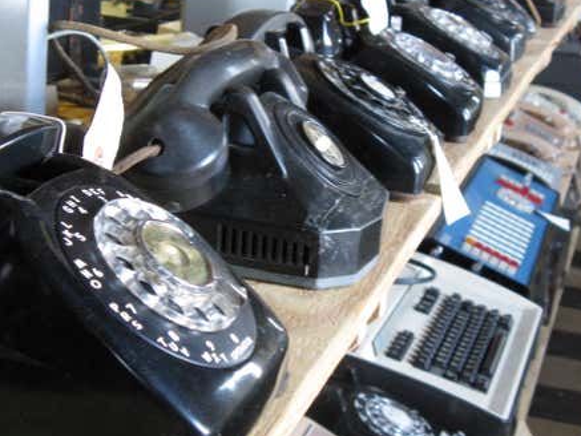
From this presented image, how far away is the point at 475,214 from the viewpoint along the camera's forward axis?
254cm

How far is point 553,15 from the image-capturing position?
2.84 meters

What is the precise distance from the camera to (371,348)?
6.37 feet

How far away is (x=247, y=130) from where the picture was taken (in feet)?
3.49

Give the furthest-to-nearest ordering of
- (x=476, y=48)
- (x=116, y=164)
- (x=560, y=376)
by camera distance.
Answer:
(x=560, y=376), (x=476, y=48), (x=116, y=164)

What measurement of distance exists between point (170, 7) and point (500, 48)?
0.78m

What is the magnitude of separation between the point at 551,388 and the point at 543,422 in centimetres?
20

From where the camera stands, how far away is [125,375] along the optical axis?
0.72 meters

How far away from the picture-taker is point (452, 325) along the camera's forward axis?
82.0 inches

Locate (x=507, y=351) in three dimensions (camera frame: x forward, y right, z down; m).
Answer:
(2.07, 0.38, 0.24)

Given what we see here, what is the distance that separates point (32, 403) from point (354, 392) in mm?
1075

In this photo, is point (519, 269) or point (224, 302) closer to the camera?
point (224, 302)

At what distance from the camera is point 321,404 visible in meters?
1.70

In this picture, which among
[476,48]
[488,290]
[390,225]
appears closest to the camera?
[390,225]

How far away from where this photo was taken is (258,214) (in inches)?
41.8

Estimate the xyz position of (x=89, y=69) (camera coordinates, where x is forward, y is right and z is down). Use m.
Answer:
(1.62, -0.28, -0.20)

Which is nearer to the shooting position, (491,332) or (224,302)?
(224,302)

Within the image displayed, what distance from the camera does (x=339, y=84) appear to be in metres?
1.35

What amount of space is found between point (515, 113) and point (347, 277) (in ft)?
7.93

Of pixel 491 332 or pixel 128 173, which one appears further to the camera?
pixel 491 332

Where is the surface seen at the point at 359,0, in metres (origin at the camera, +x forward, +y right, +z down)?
(1.60, 0.09, -0.30)

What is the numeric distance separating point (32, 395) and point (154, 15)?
5.42 feet

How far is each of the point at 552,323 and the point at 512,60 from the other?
1.37 metres
